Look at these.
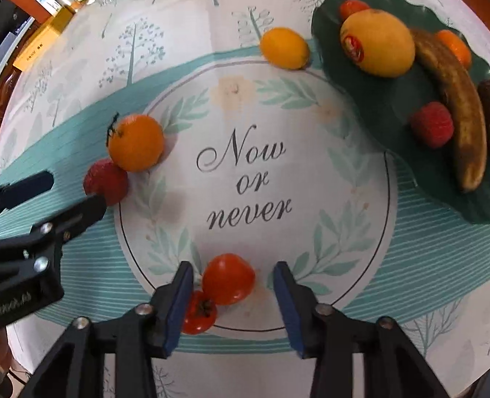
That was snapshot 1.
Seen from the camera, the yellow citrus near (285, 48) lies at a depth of 12.4 centimeters.
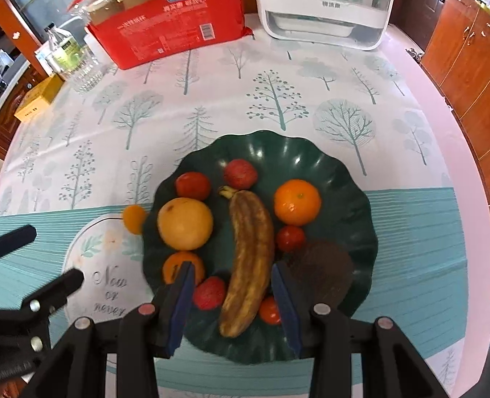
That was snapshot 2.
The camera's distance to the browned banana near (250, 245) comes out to 18.8 centimeters.
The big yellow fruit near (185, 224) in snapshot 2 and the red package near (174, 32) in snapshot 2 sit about 37.1 centimeters from each other.
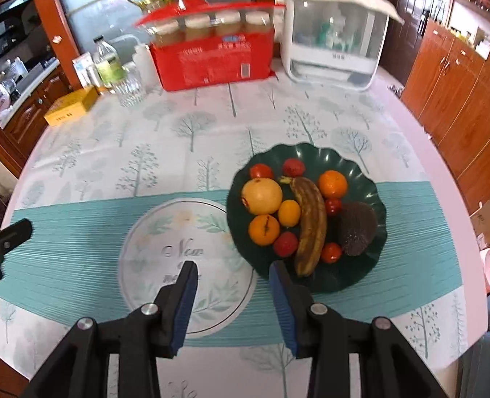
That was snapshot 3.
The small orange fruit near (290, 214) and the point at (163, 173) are 22.6 centimeters apart.
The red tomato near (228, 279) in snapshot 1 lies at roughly 11.0 centimeters from the camera.
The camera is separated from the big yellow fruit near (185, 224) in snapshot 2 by 19.1 centimeters.
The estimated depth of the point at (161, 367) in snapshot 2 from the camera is 18.7 centimeters.
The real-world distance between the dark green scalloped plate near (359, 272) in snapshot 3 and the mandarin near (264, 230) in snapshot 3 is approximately 14.1 centimeters.
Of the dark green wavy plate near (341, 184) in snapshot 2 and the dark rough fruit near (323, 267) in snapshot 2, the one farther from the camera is the dark green wavy plate.
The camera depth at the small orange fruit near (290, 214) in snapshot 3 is 28.8 centimeters.
